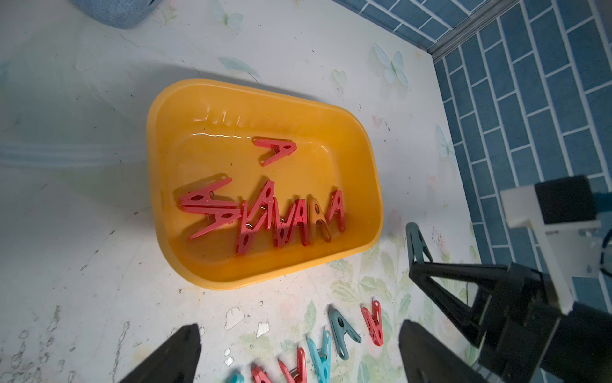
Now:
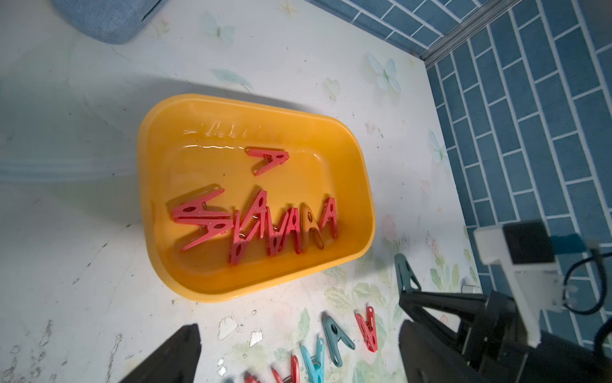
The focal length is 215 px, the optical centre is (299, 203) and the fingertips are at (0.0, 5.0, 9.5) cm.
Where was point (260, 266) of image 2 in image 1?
[267, 256]
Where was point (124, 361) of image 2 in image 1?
[132, 349]
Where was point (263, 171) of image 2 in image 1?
[270, 161]
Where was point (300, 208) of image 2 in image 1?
[307, 200]
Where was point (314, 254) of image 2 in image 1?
[321, 246]
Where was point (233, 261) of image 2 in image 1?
[241, 251]
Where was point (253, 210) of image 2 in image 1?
[260, 200]
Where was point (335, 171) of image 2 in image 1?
[342, 163]
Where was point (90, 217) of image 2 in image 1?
[97, 204]
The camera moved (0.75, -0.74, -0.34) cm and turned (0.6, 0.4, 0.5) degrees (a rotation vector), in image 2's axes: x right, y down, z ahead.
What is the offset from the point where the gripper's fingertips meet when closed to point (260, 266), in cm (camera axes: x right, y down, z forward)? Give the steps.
Match in image 1: (267, 256)
Lens distortion: small
With the camera's turn undone = (267, 256) rotated by (-0.6, -0.4, -0.5) degrees = (266, 259)
Shift in y = 259 − 266 = -7 px, too small to triangulate
Depth by eye ≈ 24.4 cm
Right of the camera ≈ -4.5 cm
Down from the camera ≈ 6.7 cm
From the fingertips = (right, down, depth) − fingertips = (-4.5, 6.7, 24.4) − (0.0, 5.0, 9.5) = (-4.5, 1.7, 14.9) cm
Is that point where the fingertips would close? no
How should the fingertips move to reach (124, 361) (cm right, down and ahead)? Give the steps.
Match in image 1: (132, 349)
Lens distortion: small
With the camera's turn undone = (132, 349) rotated by (-0.6, -0.4, -0.5) degrees = (130, 355)
Shift in x = 130 − 124 = 6 px, too small to triangulate
Depth by eye ≈ 17.9 cm
Right of the camera ≈ -14.7 cm
Down from the camera ≈ 12.4 cm
From the fingertips = (right, down, depth) − fingertips = (-14.7, 12.4, 17.9) − (0.0, 5.0, 9.5) = (-14.7, 7.4, 8.4) cm
Is that point where the fingertips would close? no
